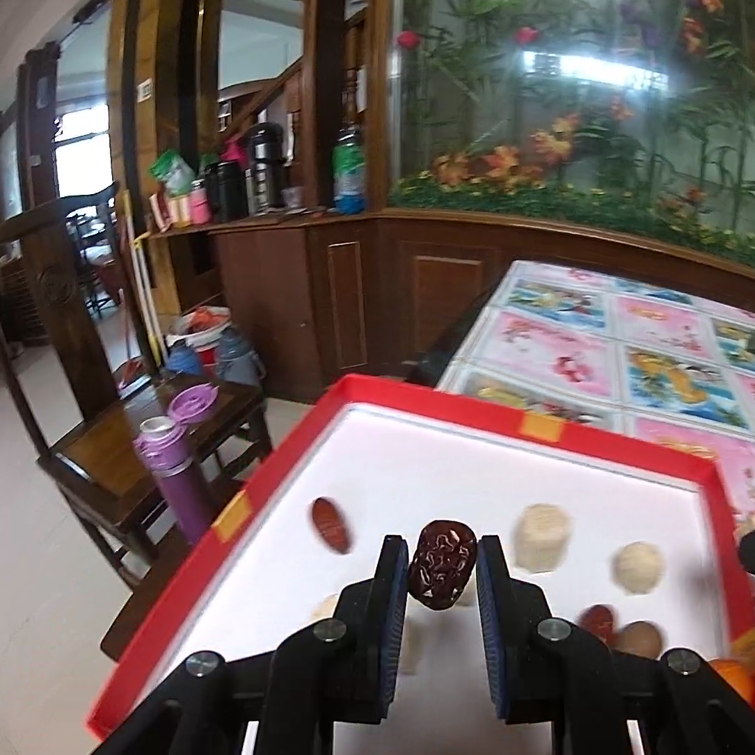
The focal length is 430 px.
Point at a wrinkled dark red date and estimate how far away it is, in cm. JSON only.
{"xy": [440, 570], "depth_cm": 11.1}
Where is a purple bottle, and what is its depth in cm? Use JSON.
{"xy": [161, 444], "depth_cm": 39.4}
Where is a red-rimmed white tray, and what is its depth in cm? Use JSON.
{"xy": [405, 457], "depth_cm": 26.3}
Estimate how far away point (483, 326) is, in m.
0.431
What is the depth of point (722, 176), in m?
0.968
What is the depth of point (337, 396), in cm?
27.8
